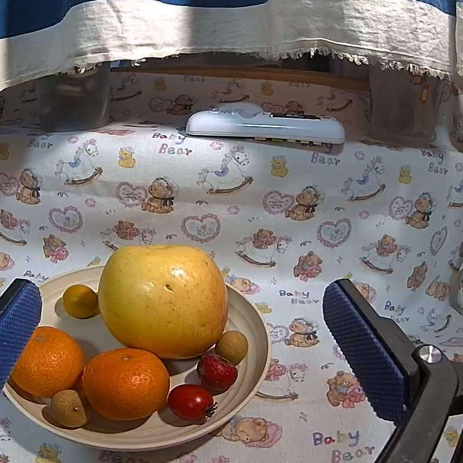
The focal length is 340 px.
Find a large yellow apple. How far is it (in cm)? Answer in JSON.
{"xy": [160, 297], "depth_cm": 18.6}
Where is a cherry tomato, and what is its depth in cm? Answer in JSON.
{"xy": [190, 402], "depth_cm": 16.0}
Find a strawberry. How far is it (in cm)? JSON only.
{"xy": [218, 374], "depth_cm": 18.3}
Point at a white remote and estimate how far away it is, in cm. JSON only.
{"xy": [237, 118], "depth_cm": 28.3}
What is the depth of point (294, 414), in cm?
16.8
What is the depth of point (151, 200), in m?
0.30
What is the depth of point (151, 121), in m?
0.38
